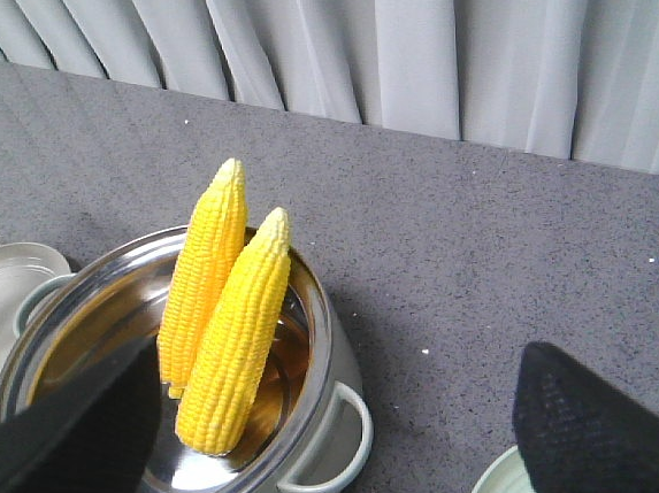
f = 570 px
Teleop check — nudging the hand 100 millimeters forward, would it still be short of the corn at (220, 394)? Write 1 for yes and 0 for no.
1
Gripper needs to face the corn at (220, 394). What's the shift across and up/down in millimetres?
Left 85 millimeters, down 174 millimeters
